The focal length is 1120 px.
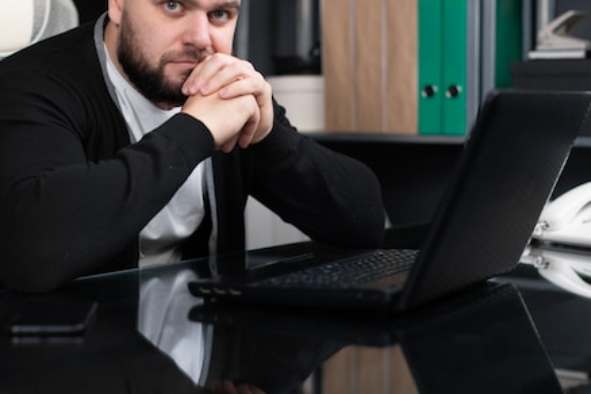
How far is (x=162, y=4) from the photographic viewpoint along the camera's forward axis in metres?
1.70

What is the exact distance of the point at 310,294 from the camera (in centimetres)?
104

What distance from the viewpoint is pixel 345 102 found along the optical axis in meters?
3.10

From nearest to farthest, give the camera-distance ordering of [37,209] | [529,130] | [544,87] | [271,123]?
1. [529,130]
2. [37,209]
3. [271,123]
4. [544,87]

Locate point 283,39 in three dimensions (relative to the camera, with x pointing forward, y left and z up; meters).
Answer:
(3.52, 0.04, 0.49)

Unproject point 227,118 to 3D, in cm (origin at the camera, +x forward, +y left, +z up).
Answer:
(149, 9, 10)

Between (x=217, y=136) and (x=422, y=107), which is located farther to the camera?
(x=422, y=107)

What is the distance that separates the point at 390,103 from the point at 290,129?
4.31 ft

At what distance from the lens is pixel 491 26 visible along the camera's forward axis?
2.87m

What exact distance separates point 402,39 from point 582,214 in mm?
1369

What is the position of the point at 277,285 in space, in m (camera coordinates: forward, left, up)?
(1.07, 0.02, -0.08)

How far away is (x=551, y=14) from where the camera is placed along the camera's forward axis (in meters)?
3.10

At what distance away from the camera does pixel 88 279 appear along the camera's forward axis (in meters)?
1.29

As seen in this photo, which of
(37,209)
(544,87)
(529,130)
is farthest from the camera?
(544,87)

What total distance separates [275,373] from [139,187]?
544 mm

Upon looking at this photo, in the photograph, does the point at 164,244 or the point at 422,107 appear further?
the point at 422,107

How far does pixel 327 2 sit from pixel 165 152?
5.98 ft

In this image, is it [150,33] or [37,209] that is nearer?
[37,209]

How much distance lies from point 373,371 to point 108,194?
0.55 m

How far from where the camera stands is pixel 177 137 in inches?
55.3

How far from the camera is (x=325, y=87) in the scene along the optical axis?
312cm

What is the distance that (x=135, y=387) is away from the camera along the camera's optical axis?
77cm

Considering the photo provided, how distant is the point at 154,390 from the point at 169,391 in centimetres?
1
